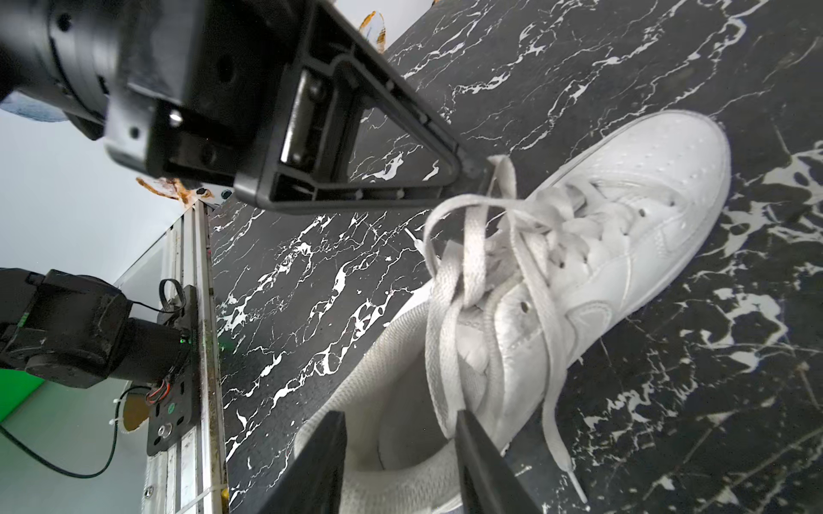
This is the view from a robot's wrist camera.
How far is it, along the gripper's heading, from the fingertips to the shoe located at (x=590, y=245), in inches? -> It's 2 inches.
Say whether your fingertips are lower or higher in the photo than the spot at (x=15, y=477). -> The fingertips are higher in the photo.
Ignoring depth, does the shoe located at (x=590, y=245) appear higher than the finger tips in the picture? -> Yes.
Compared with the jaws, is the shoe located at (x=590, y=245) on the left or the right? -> Right.
